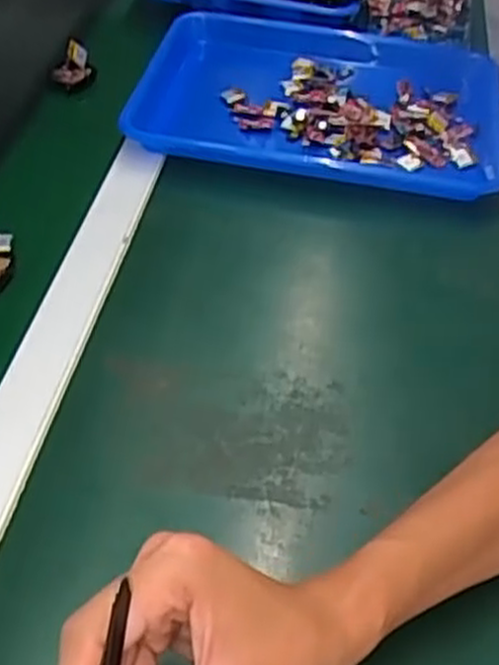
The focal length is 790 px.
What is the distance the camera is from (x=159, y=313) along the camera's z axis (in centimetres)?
55.9

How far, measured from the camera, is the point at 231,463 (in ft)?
1.55

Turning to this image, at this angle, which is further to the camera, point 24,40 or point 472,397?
point 24,40

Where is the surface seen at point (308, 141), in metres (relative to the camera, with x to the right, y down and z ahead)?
(0.053, -0.169, 0.703)

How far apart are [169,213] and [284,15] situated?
319 millimetres

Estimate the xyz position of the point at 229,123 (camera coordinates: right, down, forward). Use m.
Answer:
(-0.018, -0.191, 0.728)

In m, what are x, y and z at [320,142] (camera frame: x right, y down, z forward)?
(0.063, -0.168, 0.704)

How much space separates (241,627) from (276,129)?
0.52m

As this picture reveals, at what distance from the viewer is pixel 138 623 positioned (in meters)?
0.29

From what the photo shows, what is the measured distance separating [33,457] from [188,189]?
29.5 cm

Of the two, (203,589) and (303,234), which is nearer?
(203,589)

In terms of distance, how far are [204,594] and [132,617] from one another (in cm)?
2.8

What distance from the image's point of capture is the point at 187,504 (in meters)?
0.45

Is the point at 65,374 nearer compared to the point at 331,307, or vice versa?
the point at 65,374

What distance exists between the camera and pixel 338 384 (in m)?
0.52

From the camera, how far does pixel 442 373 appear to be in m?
0.53

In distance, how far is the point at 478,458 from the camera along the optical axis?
1.373ft

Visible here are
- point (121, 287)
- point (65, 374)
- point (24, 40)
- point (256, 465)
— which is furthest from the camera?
point (24, 40)

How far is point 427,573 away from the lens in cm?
36.1

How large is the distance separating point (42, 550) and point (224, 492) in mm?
105

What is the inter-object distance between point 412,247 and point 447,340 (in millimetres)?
102

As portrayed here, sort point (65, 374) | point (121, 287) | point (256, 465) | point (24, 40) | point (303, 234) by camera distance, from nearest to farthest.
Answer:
point (256, 465)
point (65, 374)
point (121, 287)
point (303, 234)
point (24, 40)

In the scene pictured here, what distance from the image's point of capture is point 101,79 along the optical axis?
0.79 m
